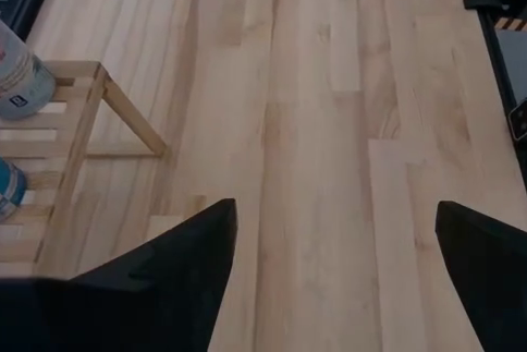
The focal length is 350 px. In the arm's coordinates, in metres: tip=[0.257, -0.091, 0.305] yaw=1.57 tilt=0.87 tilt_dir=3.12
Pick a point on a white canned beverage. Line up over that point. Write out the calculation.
White canned beverage: pixel (8, 79)
Spot straight below the gripper: (317, 320)
Gap right in the picture: about -0.235 m
Gap up in the picture: about 0.142 m
Picture right, in the arm's axes = (cos(yaw), sin(yaw)) = (cos(1.57), sin(1.57)) = (0.001, 1.000)
Picture up, in the arm's axes = (-sin(yaw), cos(yaw)) = (-1.000, 0.001)
Move = gap right * picture right + gap up * picture up = -0.235 * (0.001, 1.000) + 0.142 * (-1.000, 0.001) = (-0.142, -0.235) m
New position = tip + move = (0.257, -0.091) + (-0.142, -0.235) = (0.115, -0.326) m
Length of the move = sqrt((-0.142)^2 + (-0.235)^2) = 0.275 m
Lined up already (within 0.02 m)? 0.275 >= 0.02, so no
